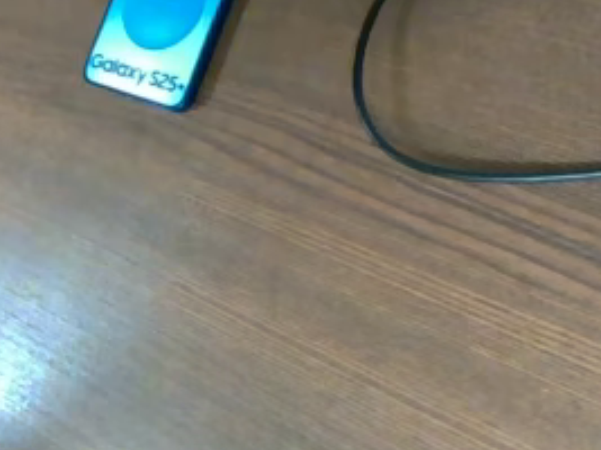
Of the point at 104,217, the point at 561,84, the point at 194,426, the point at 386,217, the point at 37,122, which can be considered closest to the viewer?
the point at 561,84

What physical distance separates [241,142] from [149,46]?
0.08 m

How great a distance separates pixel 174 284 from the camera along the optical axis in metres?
0.38

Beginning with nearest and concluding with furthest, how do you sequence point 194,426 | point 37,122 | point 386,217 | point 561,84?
point 561,84 < point 386,217 < point 194,426 < point 37,122

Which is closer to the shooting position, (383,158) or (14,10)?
(383,158)

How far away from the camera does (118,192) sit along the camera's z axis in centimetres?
40.1

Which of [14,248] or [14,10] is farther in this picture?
[14,10]

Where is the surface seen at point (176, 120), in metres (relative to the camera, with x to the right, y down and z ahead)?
(-0.066, -0.057, 0.391)

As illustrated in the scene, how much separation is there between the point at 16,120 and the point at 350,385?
0.842ft

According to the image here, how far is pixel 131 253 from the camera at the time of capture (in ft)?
1.29

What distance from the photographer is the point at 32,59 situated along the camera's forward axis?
440 mm

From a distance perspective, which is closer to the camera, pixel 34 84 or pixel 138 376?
pixel 138 376

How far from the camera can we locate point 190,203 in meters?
0.38

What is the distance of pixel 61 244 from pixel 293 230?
5.55 inches

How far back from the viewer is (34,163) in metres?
0.43

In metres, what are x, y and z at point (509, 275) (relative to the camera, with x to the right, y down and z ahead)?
(0.089, 0.021, 0.313)

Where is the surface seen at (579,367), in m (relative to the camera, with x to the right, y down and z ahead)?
(0.113, 0.057, 0.298)

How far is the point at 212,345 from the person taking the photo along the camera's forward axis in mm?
366

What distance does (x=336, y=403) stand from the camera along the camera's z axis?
1.105 feet

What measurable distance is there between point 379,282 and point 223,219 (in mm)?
88

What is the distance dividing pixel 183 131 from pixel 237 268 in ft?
0.27

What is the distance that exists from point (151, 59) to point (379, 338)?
190mm

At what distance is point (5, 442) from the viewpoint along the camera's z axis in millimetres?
409
